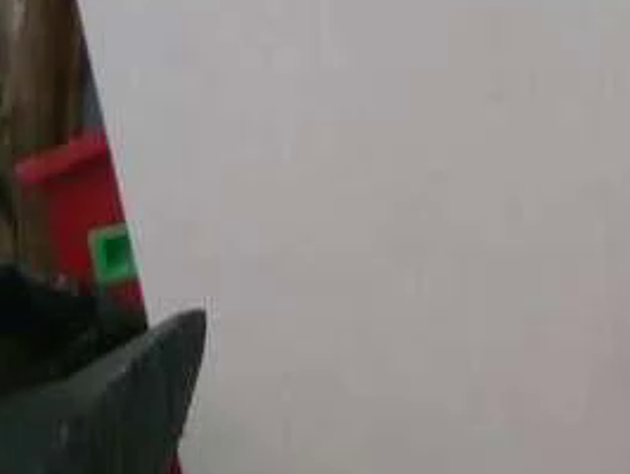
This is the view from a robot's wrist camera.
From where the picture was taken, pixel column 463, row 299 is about 49 cm away.
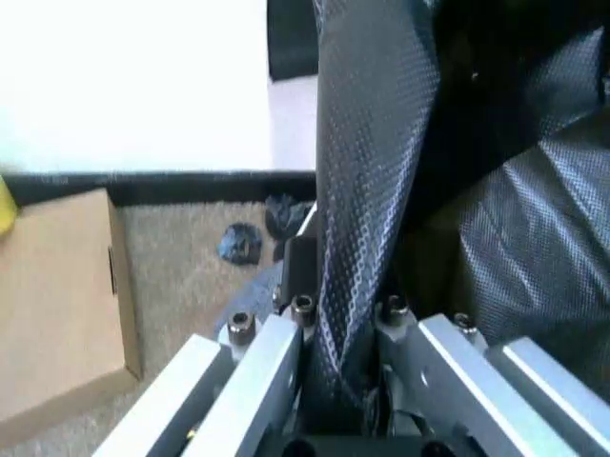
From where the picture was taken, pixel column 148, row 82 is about 33 cm away.
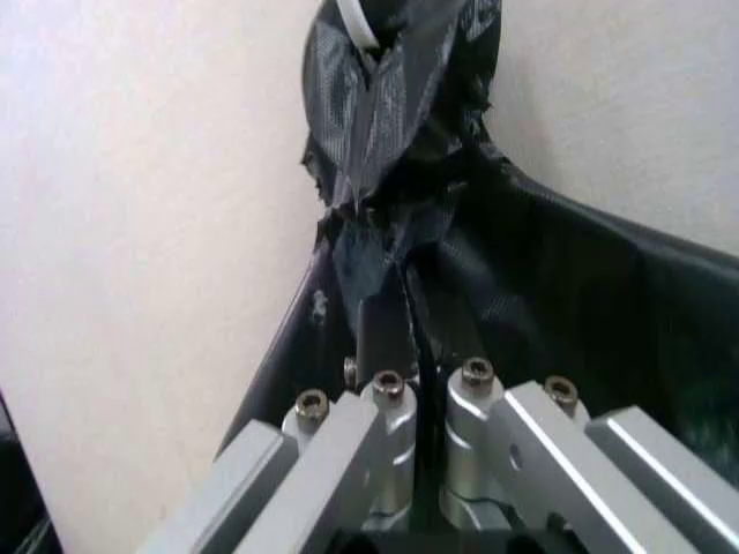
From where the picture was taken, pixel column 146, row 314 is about 27 cm away.
